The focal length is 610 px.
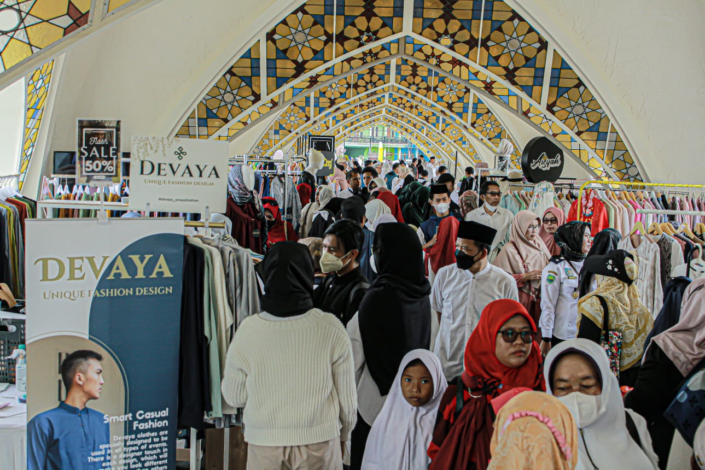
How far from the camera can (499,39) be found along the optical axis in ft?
39.1

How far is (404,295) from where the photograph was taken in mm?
2820

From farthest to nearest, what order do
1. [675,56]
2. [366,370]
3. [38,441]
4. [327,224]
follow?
[675,56]
[327,224]
[366,370]
[38,441]

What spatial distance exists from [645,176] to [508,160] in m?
4.04

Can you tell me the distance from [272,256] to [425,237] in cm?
341

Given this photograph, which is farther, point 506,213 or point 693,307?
point 506,213

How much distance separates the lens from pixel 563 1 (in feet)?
34.3

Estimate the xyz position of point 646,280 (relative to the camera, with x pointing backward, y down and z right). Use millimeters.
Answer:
(-4375, 325, 2096)

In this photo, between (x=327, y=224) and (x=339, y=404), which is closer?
(x=339, y=404)

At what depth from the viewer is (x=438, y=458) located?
2.22 metres

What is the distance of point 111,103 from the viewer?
36.3 feet

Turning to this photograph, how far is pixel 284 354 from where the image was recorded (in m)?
2.30

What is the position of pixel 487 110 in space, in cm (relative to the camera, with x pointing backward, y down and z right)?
(-1970, -399, 432)

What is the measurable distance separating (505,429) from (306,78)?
13307 millimetres

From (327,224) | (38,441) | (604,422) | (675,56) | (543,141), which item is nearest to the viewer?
(604,422)

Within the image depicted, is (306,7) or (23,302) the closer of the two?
(23,302)

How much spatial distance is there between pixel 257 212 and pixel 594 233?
3485mm

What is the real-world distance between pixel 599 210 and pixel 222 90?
28.3ft

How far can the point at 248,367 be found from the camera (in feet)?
7.57

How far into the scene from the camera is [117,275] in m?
2.42

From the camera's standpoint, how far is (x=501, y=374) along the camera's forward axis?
227 centimetres

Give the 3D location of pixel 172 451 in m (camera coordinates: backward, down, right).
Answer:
(-2.53, 0.89, -0.74)

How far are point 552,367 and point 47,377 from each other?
1.84m
